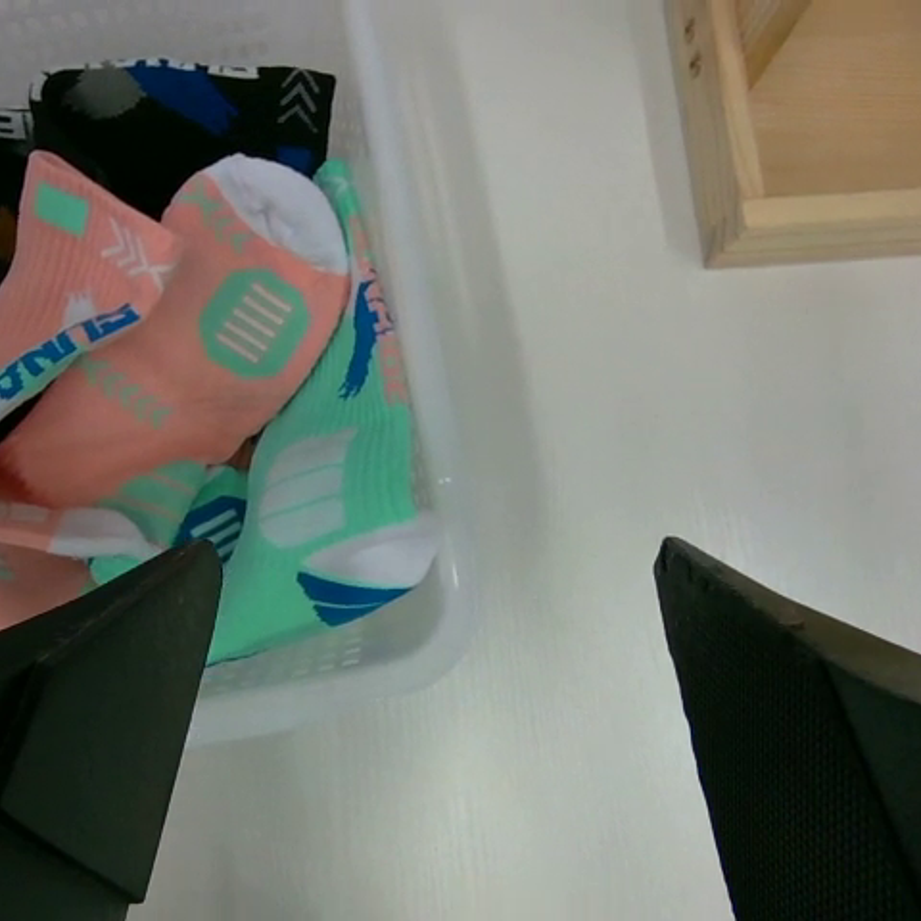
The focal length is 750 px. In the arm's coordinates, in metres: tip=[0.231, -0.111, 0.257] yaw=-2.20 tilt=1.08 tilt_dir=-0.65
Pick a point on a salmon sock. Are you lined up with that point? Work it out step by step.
Salmon sock: pixel (93, 267)
Spot straight below the gripper: (420, 588)
Error right in the picture ≈ -0.127 m
Error up in the picture ≈ 0.120 m
Picture right, in the arm's axes = (cos(yaw), sin(yaw)) = (cos(-2.20), sin(-2.20)) = (-0.589, -0.808)
Picture up, in the arm's axes = (-sin(yaw), cos(yaw)) = (0.808, -0.589)
Move = error right · picture right + error up · picture up = -0.127 · (-0.589, -0.808) + 0.120 · (0.808, -0.589) = (0.172, 0.032) m
Target = tip + move = (0.231, -0.111) + (0.172, 0.032) = (0.403, -0.079) m
Distance to move = √(0.172² + 0.032²) = 0.175 m
Lined up (within 0.02 m)? 0.175 ≥ 0.02, so no
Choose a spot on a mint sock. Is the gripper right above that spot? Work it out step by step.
Mint sock: pixel (334, 542)
Spot straight below the gripper: (420, 588)
Error right in the picture ≈ -0.031 m
Error up in the picture ≈ 0.016 m
Picture right, in the arm's axes = (cos(yaw), sin(yaw)) = (cos(-2.20), sin(-2.20)) = (-0.589, -0.808)
Picture up, in the arm's axes = (-sin(yaw), cos(yaw)) = (0.808, -0.589)
Move = error right · picture right + error up · picture up = -0.031 · (-0.589, -0.808) + 0.016 · (0.808, -0.589) = (0.031, 0.016) m
Target = tip + move = (0.231, -0.111) + (0.031, 0.016) = (0.262, -0.095) m
Distance to move = √(0.031² + 0.016²) = 0.035 m
Lined up (within 0.02 m)? 0.035 ≥ 0.02, so no
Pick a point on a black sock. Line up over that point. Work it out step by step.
Black sock: pixel (139, 125)
Spot straight below the gripper: (420, 588)
Error right in the picture ≈ -0.123 m
Error up in the picture ≈ 0.198 m
Picture right, in the arm's axes = (cos(yaw), sin(yaw)) = (cos(-2.20), sin(-2.20)) = (-0.589, -0.808)
Picture up, in the arm's axes = (-sin(yaw), cos(yaw)) = (0.808, -0.589)
Move = error right · picture right + error up · picture up = -0.123 · (-0.589, -0.808) + 0.198 · (0.808, -0.589) = (0.232, -0.017) m
Target = tip + move = (0.231, -0.111) + (0.232, -0.017) = (0.463, -0.128) m
Distance to move = √(0.232² + (-0.017)²) = 0.233 m
Lined up before moving (within 0.02 m)? 0.233 ≥ 0.02, so no
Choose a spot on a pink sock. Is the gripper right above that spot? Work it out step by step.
Pink sock: pixel (194, 382)
Spot straight below the gripper: (420, 588)
Error right in the picture ≈ -0.100 m
Error up in the picture ≈ 0.090 m
Picture right, in the arm's axes = (cos(yaw), sin(yaw)) = (cos(-2.20), sin(-2.20)) = (-0.589, -0.808)
Picture up, in the arm's axes = (-sin(yaw), cos(yaw)) = (0.808, -0.589)
Move = error right · picture right + error up · picture up = -0.100 · (-0.589, -0.808) + 0.090 · (0.808, -0.589) = (0.132, 0.028) m
Target = tip + move = (0.231, -0.111) + (0.132, 0.028) = (0.363, -0.083) m
Distance to move = √(0.132² + 0.028²) = 0.135 m
Lined up (within 0.02 m)? 0.135 ≥ 0.02, so no
